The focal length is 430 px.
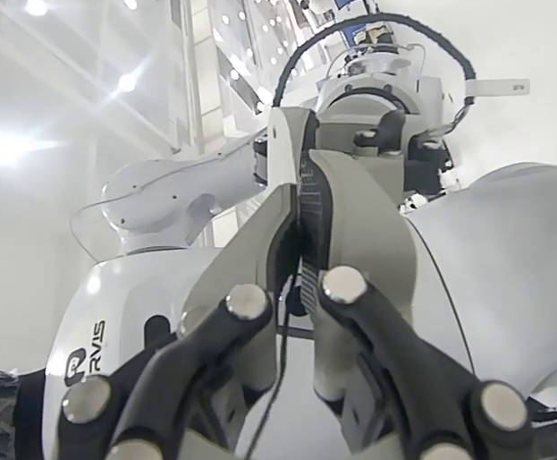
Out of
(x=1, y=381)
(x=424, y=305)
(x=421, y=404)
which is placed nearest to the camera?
(x=421, y=404)

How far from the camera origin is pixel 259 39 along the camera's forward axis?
5766 mm

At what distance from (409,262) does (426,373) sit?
0.034m

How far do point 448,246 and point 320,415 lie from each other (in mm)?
188

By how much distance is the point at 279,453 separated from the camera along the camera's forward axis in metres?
0.395

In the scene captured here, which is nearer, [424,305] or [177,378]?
[177,378]

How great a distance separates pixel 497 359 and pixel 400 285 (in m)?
0.313

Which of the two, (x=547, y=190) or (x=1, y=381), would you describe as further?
(x=1, y=381)

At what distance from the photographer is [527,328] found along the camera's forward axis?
1.160ft

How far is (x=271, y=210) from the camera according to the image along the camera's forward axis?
0.379ft

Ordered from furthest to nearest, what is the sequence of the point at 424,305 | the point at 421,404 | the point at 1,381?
the point at 1,381, the point at 424,305, the point at 421,404

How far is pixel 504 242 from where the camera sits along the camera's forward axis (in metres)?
0.376

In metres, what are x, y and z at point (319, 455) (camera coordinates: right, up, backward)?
(0.040, -0.198, -0.394)

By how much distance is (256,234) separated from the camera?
108 millimetres

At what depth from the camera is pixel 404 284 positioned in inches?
3.99

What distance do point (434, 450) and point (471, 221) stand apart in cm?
37.1

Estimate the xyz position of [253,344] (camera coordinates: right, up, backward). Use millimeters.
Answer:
(-4, -22, -86)

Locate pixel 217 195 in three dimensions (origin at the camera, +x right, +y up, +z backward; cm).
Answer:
(-7.3, 4.4, -57.5)

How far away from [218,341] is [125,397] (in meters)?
0.019

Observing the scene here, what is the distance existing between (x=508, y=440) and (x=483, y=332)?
0.329 m

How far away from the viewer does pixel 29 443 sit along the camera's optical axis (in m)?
0.491

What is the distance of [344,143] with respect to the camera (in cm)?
19.5

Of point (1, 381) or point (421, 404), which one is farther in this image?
point (1, 381)
